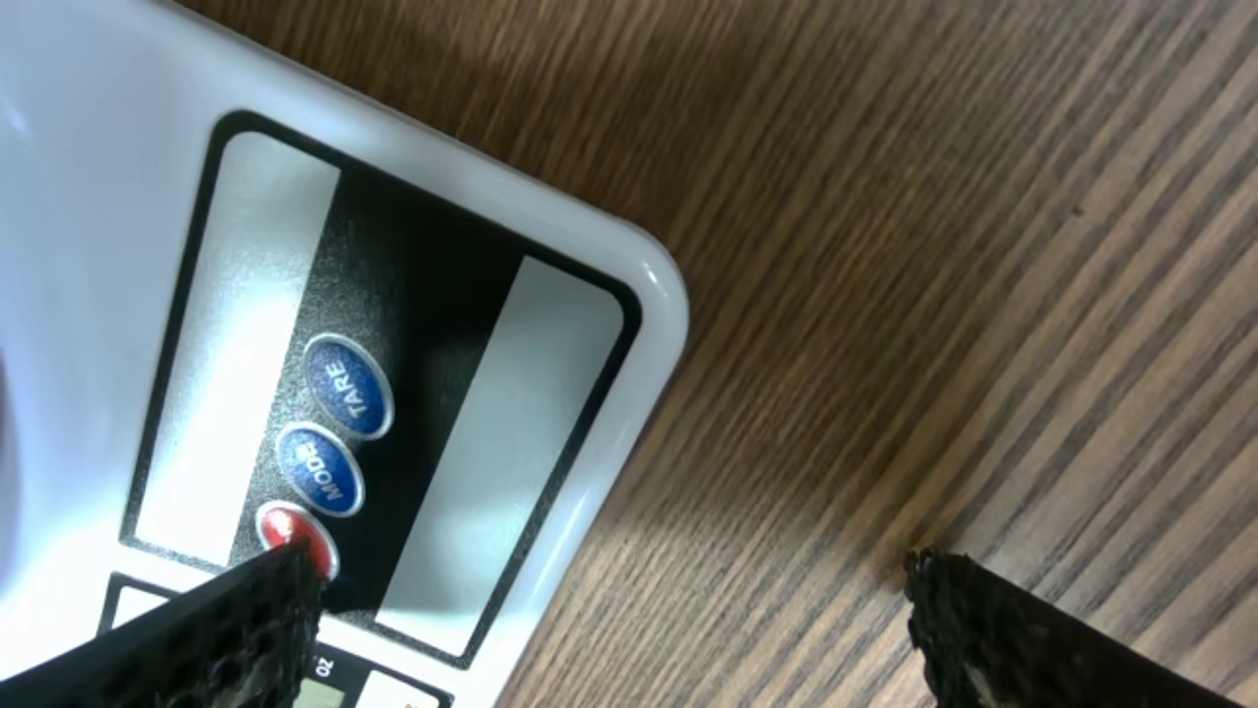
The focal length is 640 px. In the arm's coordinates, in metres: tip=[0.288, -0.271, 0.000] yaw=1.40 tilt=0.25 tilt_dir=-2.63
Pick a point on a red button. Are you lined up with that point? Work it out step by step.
Red button: pixel (291, 531)
Spot straight below the gripper: (635, 539)
Error right in the image ≈ -0.048 m
Error up in the image ≈ 0.008 m
Image right, in the arm's axes = (cos(yaw), sin(yaw)) = (cos(1.40), sin(1.40)) = (0.170, 0.985)
Image up, in the arm's axes = (-sin(yaw), cos(yaw)) = (-0.985, 0.170)
Move = error right × image right + error up × image up = -0.048 × (0.170, 0.985) + 0.008 × (-0.985, 0.170) = (-0.016, -0.046) m
Target = tip + move = (0.288, -0.271) + (-0.016, -0.046) = (0.272, -0.317) m
Length of the move = √((-0.016)² + (-0.046)²) = 0.049 m
Lined up (within 0.02 m)? 0.049 ≥ 0.02, so no
